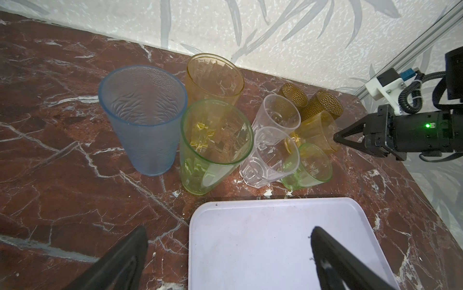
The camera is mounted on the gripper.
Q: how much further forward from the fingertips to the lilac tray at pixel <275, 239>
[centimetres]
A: approximately 11.8 centimetres
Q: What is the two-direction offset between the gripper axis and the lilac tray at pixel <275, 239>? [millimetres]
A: 79 millimetres to the right, 174 millimetres down
